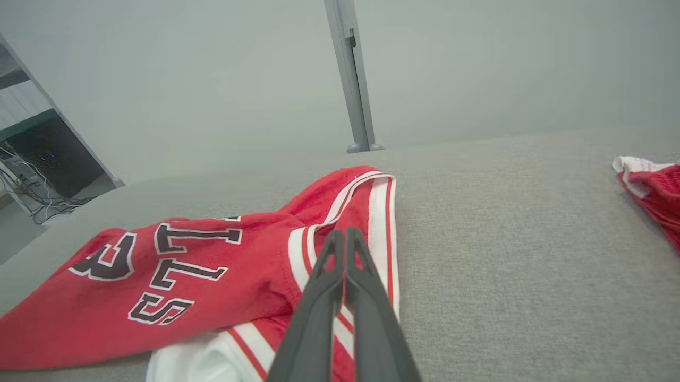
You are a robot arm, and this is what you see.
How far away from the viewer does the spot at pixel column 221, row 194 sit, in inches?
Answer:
15.0 inches
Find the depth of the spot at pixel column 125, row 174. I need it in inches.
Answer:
40.5 inches
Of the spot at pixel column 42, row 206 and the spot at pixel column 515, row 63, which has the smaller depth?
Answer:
the spot at pixel column 515, row 63
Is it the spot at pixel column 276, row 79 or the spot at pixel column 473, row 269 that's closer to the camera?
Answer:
the spot at pixel column 473, row 269
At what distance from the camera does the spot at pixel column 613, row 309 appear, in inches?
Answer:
5.8 inches
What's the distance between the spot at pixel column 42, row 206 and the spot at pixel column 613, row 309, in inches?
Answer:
89.0 inches
